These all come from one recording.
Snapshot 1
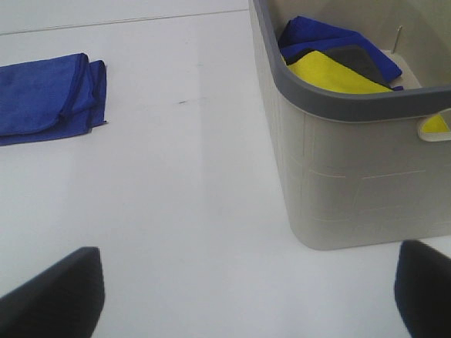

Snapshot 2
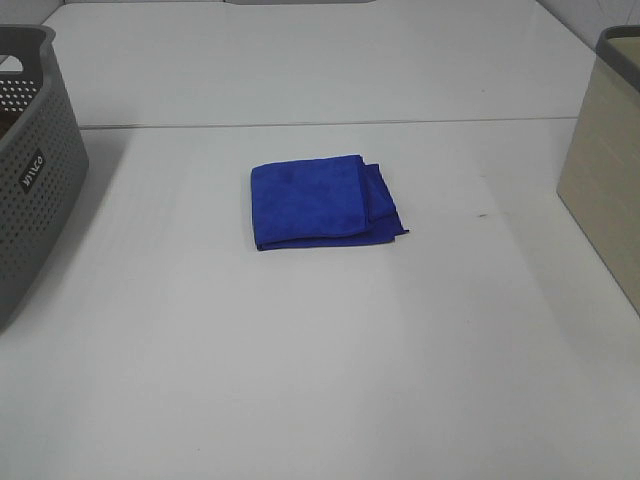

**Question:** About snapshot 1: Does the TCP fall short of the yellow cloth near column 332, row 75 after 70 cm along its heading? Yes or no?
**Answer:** no

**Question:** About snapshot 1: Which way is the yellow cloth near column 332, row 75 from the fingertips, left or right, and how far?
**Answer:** right 11.0 cm

